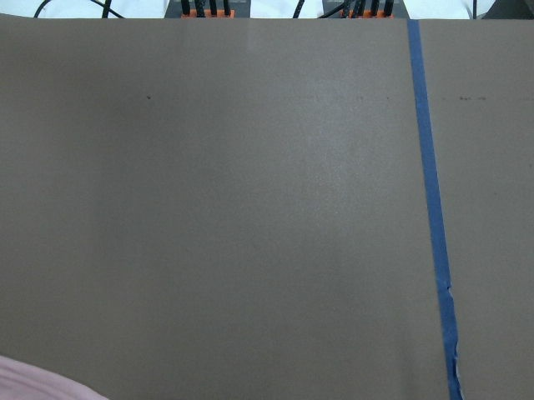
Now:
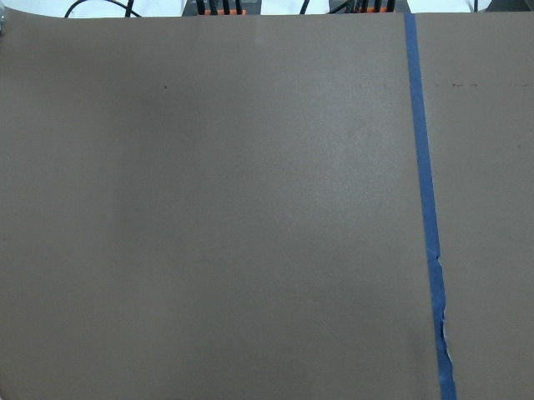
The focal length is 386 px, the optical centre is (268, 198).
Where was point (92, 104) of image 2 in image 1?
[65, 115]
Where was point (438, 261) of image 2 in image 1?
[449, 292]
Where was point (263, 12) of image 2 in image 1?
[253, 14]
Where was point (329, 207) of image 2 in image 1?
[331, 232]
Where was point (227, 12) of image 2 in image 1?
[214, 13]
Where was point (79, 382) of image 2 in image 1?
out of view
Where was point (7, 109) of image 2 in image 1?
out of view
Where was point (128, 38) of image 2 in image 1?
[106, 42]
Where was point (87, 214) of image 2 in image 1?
[60, 241]
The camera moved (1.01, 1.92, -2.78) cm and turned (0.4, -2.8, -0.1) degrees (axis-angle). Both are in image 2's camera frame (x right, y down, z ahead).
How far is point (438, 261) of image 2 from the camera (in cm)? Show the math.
In image 1: (449, 292)
Lens distortion: small
Without the rotation = (449, 292) rotated by (-0.4, 2.8, 0.1) degrees = (473, 298)
Parallax in y = 298 − 261 = 37 px
Pixels from centre = 298 − 198 = 100 px
Depth = (focal length × move down − pixels from centre × move ahead) ÷ parallax = (386 × 1.92 − 100 × (-2.78)) ÷ 37 = (741.12 − (-278)) ÷ 37 = 1019.12 ÷ 37 = 27.5 cm
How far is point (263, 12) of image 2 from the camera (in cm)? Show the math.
In image 1: (253, 14)
Lens distortion: small
Without the rotation = (253, 14) rotated by (-0.4, 2.8, 0.1) degrees = (272, 17)
Parallax in x = 272 − 263 = 9 px, too small to triangulate
Depth by eye ≈ 47.8 cm
